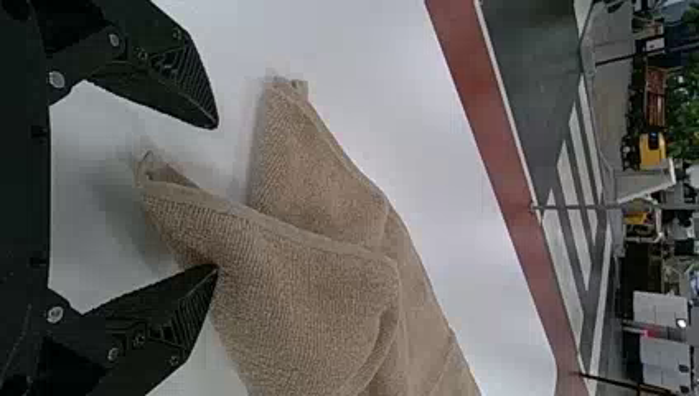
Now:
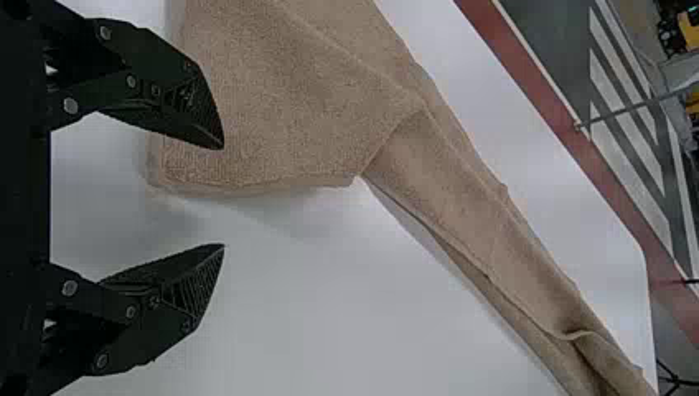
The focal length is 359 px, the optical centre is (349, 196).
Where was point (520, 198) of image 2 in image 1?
[454, 305]
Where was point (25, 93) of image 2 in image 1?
on the gripper
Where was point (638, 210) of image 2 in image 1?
[562, 299]
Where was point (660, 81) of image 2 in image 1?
[611, 186]
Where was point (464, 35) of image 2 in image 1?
[450, 115]
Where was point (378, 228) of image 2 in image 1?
hidden
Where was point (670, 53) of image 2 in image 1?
[626, 165]
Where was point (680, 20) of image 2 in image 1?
[641, 140]
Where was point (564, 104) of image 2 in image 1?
[528, 184]
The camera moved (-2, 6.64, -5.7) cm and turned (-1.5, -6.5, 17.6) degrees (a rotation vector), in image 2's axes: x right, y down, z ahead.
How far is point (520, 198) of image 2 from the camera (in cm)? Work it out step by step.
In image 1: (454, 305)
Lens distortion: small
Without the rotation = (454, 305) rotated by (1.5, 6.5, -17.6) degrees = (527, 255)
Shift in y = 255 − 198 = 57 px
Pixels from centre = 255 − 196 = 59 px
Depth = (focal length × move down − pixels from centre × move ahead) ÷ shift = (359 × 6.64 − 59 × (-5.7)) ÷ 57 = (2383.76 − (-336.3)) ÷ 57 = 2720.06 ÷ 57 = 47.7 cm
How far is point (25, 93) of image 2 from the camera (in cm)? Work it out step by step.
In image 1: it moves with the camera, so can't triangulate
Estimated depth ≈ 9.3 cm
